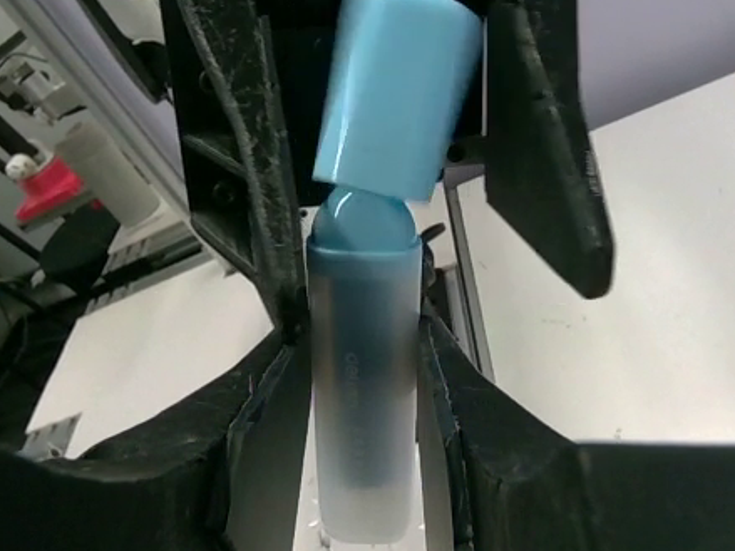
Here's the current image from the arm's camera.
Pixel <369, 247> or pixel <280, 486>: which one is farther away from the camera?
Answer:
Pixel <369, 247>
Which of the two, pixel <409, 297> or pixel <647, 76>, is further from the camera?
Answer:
Pixel <647, 76>
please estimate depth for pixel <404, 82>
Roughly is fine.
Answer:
About 12cm
